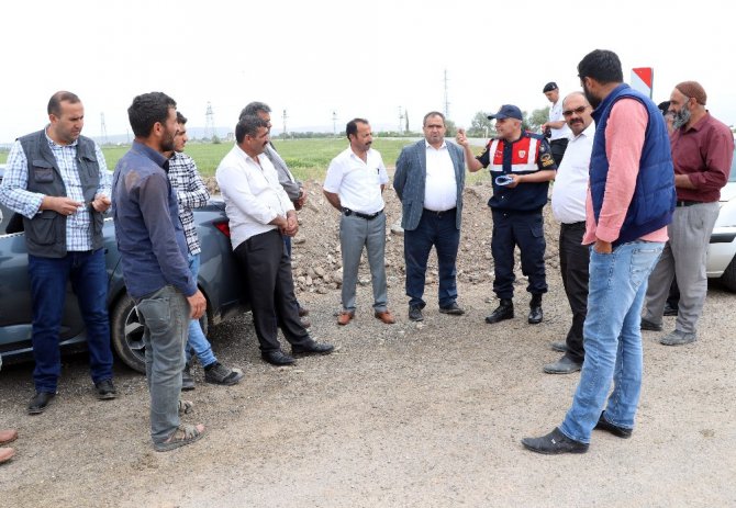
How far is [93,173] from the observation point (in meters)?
4.50

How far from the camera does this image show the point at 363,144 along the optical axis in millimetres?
6062

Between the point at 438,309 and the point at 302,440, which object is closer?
the point at 302,440

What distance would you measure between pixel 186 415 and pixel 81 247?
134cm

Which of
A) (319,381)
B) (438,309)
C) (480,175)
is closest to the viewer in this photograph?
(319,381)

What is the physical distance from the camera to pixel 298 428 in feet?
12.9

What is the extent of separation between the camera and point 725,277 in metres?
6.73

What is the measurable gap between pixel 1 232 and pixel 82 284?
25.7 inches

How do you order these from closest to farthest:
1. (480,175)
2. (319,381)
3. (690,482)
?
(690,482) → (319,381) → (480,175)

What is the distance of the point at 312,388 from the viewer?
4.61 meters

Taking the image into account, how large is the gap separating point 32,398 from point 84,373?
52cm

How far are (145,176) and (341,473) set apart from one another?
6.16ft

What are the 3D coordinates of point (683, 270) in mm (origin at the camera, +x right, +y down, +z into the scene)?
(2706, 141, 5441)

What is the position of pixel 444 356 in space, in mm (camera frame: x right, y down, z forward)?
(628, 840, 5223)

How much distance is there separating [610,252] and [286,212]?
273cm

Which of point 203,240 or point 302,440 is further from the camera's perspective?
point 203,240

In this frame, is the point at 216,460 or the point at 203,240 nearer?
the point at 216,460

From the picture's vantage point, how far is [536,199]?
5852 mm

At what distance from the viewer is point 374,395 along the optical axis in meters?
4.42

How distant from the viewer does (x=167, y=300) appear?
11.6ft

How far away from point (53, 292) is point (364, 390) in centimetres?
222

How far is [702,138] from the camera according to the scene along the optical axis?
5270 millimetres

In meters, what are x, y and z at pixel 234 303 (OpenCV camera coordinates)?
(-1.10, 0.41, 5.21)
